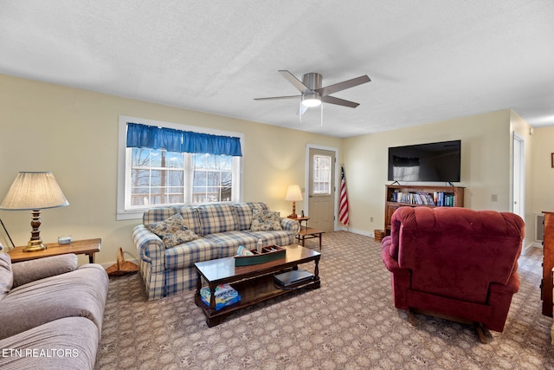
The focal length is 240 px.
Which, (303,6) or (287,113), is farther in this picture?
(287,113)

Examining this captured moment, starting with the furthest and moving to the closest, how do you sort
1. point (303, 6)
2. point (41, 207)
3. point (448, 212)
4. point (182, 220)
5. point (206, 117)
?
point (206, 117) > point (182, 220) > point (41, 207) > point (448, 212) > point (303, 6)

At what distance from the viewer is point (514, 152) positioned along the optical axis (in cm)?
409

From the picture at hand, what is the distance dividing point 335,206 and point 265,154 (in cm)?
246

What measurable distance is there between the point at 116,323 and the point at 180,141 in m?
2.59

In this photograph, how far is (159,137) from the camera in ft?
12.0

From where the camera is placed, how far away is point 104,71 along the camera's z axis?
2604 mm

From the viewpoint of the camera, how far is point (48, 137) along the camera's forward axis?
295cm

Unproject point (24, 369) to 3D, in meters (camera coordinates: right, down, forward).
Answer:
(-1.03, 0.75, 0.97)

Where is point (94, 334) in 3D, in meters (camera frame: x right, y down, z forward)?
(-1.05, 0.85, 1.37)

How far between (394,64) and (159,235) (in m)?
3.21

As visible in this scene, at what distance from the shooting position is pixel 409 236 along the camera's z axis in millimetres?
1942

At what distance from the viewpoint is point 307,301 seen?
2.52m

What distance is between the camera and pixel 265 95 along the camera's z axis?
328cm

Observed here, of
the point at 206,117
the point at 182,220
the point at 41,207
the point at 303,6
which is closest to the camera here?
the point at 303,6

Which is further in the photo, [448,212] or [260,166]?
[260,166]

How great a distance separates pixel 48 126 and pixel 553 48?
17.3ft

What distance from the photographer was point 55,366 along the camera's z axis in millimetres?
1016

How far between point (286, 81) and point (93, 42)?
1833mm

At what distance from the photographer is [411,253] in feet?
6.50

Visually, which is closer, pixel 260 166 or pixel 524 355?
pixel 524 355

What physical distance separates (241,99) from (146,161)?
175 cm

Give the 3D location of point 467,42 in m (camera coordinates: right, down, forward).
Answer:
(1.60, -1.19, 2.00)
